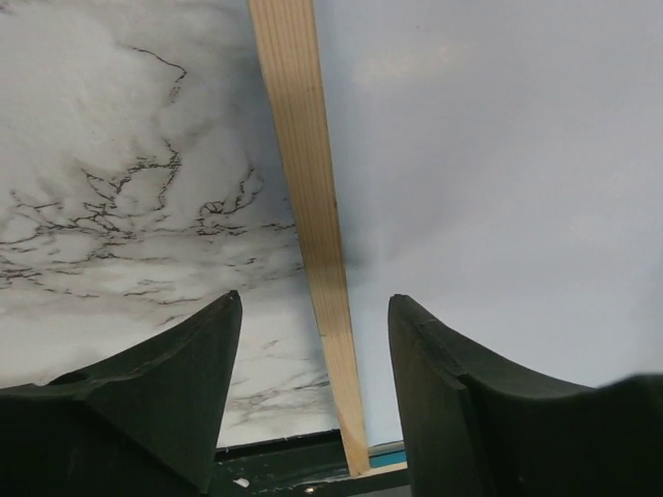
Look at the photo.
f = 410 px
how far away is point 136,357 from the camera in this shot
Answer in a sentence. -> Seen from the camera, point 136,357 lies at a depth of 8.7 cm.
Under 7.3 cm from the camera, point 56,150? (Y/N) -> N
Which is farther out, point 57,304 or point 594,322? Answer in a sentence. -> Between point 57,304 and point 594,322, the one lying at greater depth is point 594,322.
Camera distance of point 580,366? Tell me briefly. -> The picture puts point 580,366 at a depth of 28.0 cm.
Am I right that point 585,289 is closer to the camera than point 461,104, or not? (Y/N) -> N
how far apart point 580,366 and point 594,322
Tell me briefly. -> The 3D distance between point 580,366 and point 594,322 comes to 5.4 cm.
